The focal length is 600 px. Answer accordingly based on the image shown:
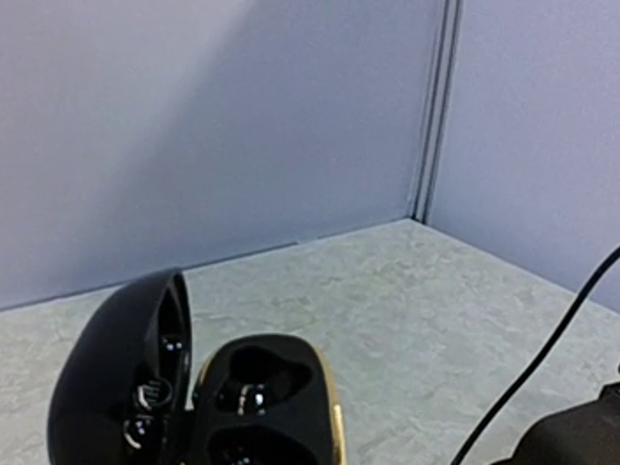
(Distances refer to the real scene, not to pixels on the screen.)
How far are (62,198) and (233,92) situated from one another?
0.857 feet

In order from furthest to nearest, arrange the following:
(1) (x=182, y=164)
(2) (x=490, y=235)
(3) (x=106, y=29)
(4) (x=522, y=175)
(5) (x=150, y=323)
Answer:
(2) (x=490, y=235)
(4) (x=522, y=175)
(1) (x=182, y=164)
(3) (x=106, y=29)
(5) (x=150, y=323)

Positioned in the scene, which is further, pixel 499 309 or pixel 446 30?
pixel 446 30

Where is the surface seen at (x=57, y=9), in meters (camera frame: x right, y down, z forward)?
(-0.266, -0.240, 0.570)

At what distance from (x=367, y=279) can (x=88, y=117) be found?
426mm

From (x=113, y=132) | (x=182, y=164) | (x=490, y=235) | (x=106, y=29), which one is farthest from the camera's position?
(x=490, y=235)

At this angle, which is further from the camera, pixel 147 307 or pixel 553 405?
pixel 553 405

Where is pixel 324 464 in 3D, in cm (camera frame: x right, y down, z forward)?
(0.3, 3.5, 8.5)

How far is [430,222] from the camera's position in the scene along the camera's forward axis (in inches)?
44.89

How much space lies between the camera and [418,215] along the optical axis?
113.7 cm

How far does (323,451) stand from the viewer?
0.087 meters

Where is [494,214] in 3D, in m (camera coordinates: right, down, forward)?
(0.325, -0.033, 1.027)

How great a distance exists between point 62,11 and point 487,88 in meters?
0.710

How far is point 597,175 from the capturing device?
0.867 m

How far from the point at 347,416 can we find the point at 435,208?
0.661 metres

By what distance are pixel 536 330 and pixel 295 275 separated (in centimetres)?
33.0

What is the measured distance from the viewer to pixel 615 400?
208mm

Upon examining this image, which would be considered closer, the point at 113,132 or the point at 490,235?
the point at 113,132

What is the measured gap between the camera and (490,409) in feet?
1.830

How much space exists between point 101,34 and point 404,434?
0.523 m

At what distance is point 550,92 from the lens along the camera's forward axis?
0.907 metres

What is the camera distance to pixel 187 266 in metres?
0.814

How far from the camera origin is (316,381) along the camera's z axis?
0.098m
